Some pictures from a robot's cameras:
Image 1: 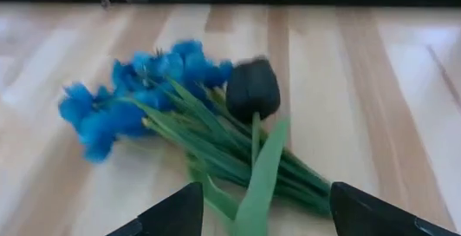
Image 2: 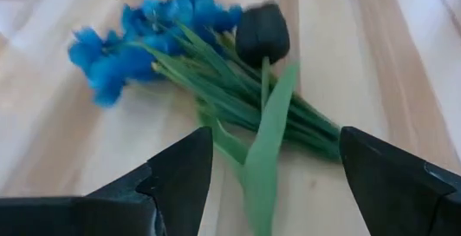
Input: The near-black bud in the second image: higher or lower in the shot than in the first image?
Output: Higher.
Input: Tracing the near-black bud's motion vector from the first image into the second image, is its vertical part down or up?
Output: Up.
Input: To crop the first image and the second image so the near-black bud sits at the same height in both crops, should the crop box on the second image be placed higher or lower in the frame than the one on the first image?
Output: Higher.
